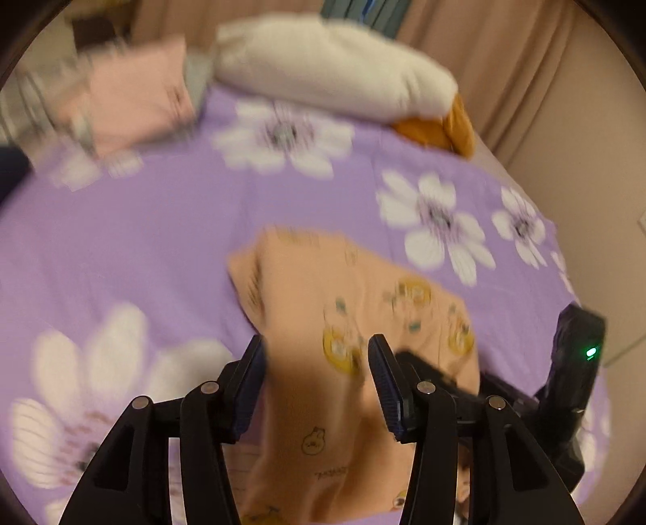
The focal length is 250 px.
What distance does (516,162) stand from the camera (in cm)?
100.9

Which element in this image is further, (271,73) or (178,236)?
(271,73)

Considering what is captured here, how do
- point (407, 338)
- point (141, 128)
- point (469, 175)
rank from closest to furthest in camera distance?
point (407, 338) → point (141, 128) → point (469, 175)

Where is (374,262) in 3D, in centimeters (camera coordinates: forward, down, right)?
(20.2, -1.0, 4.2)

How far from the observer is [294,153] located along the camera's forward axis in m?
0.381

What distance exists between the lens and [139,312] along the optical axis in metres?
0.170

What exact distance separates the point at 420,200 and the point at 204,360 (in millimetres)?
399

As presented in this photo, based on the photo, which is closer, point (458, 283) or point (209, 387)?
point (209, 387)

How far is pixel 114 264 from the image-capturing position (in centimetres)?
18.6

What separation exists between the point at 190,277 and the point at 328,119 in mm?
369

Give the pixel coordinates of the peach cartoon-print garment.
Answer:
(355, 323)

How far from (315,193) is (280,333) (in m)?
0.243

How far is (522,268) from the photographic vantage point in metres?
0.387

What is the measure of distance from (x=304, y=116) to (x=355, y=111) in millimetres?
93

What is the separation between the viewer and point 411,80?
0.322 m

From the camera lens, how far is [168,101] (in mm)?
276

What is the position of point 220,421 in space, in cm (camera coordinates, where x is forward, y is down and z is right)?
(6.3, 4.6, -3.2)

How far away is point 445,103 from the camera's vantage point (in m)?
0.325
